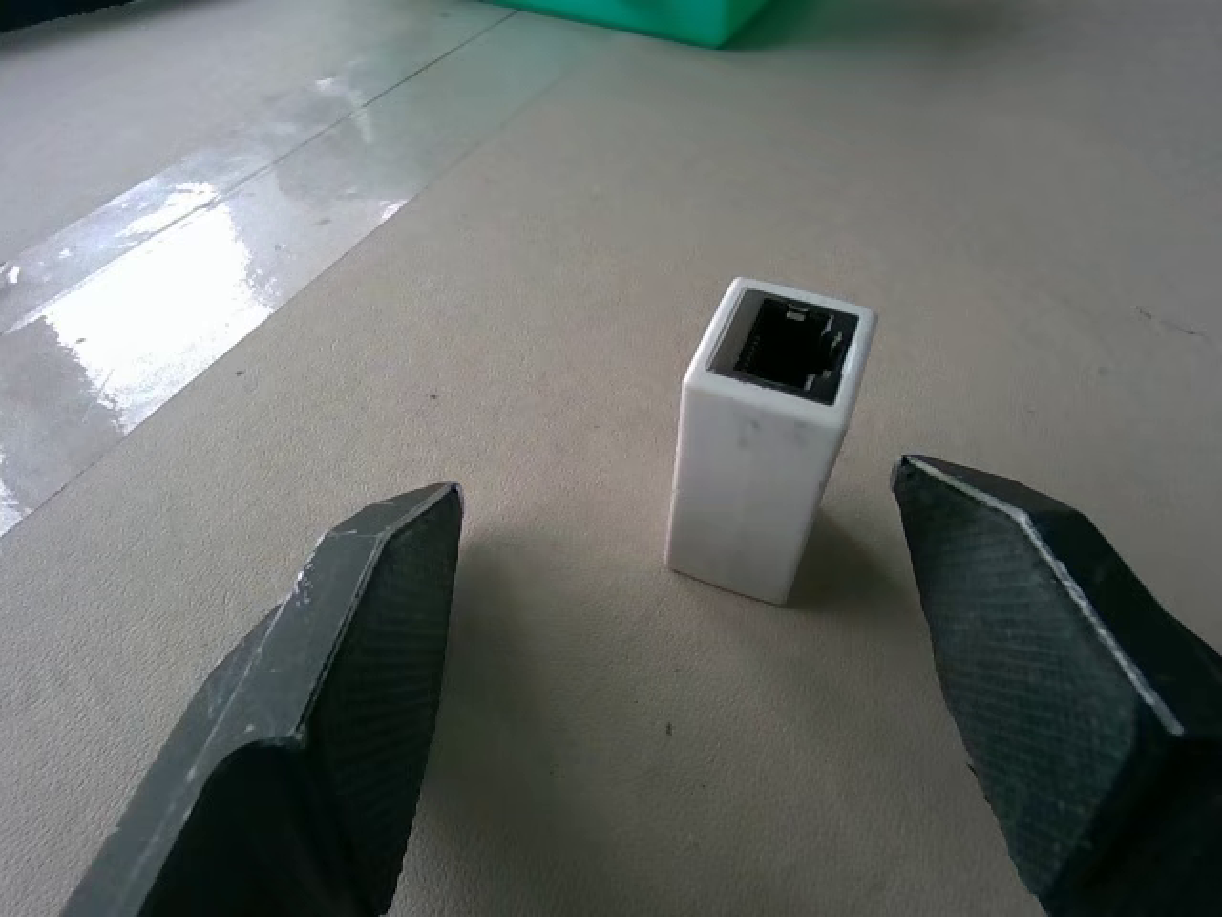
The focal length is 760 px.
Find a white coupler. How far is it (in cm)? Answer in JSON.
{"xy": [764, 449], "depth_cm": 8.1}
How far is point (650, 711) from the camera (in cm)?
9.1
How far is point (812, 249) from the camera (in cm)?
15.0
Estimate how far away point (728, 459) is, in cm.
8.4
